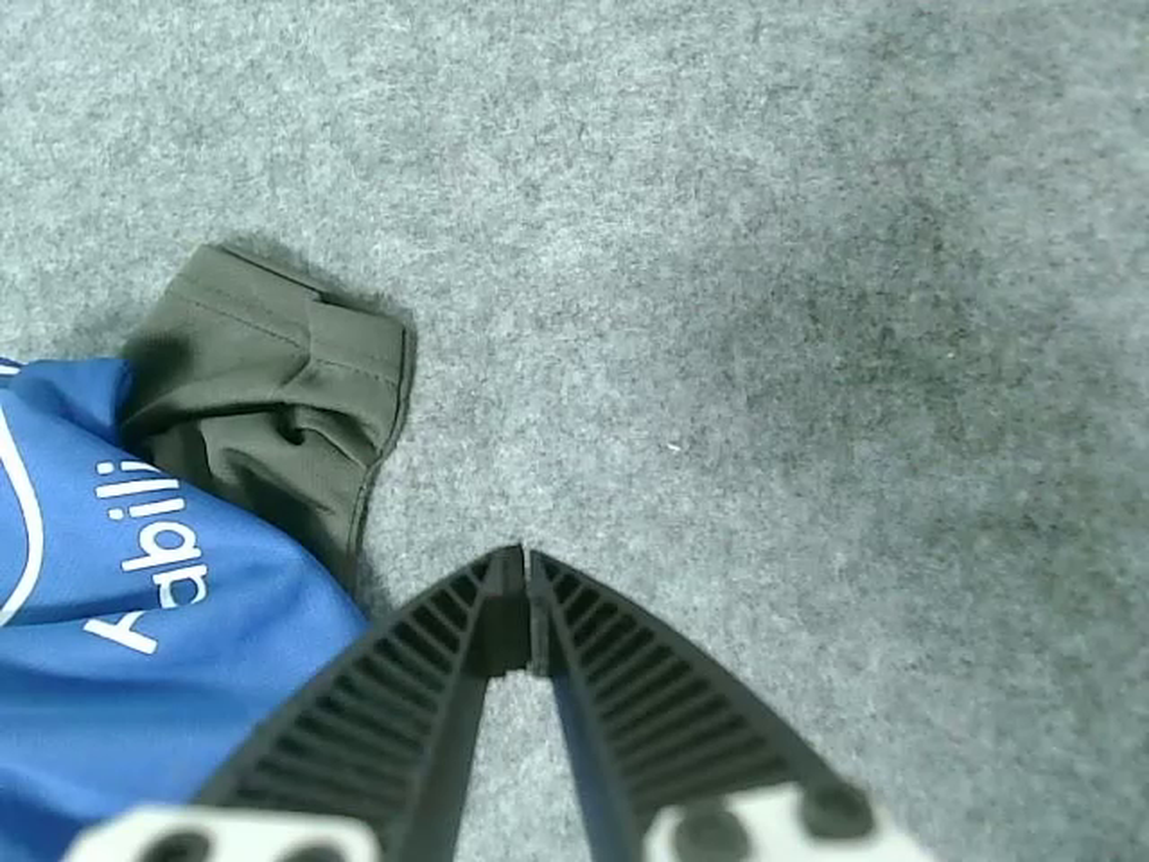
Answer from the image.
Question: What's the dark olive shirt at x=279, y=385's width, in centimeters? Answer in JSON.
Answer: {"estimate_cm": 8.3}

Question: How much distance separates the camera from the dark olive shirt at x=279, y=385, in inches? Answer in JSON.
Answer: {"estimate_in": 8.8}

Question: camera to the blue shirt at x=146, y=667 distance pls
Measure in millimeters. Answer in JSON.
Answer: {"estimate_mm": 202}

